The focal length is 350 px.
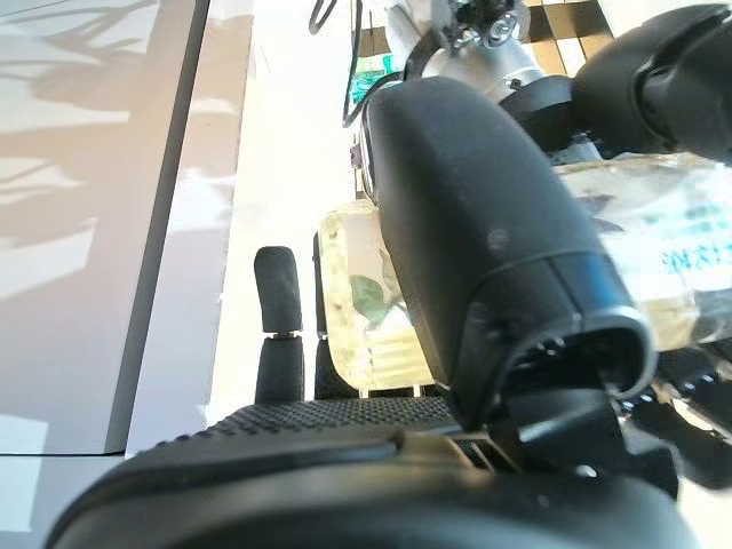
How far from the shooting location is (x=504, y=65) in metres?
0.166

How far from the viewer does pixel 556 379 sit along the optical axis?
0.049 metres

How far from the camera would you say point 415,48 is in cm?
18.5

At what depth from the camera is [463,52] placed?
17.0 centimetres

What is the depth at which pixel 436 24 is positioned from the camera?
0.171 metres

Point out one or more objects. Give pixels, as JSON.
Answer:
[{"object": "bottle", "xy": [349, 304]}]
